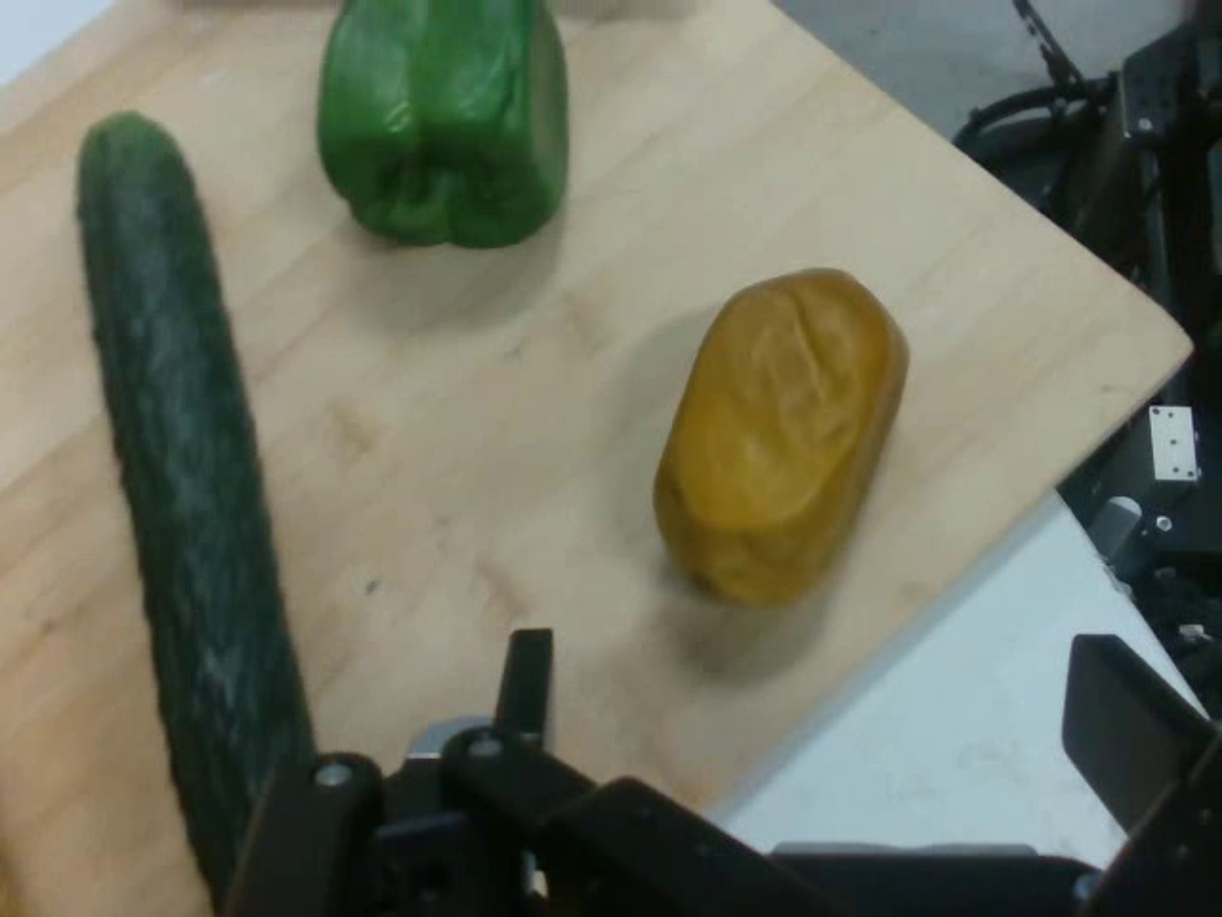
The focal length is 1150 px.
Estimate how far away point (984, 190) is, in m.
0.352
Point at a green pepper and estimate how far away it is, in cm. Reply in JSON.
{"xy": [443, 121], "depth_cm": 31.7}
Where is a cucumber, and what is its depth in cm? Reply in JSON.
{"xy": [182, 518], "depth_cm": 30.4}
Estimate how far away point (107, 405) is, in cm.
32.7
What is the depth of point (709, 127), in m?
0.373
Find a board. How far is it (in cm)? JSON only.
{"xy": [480, 440], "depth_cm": 34.3}
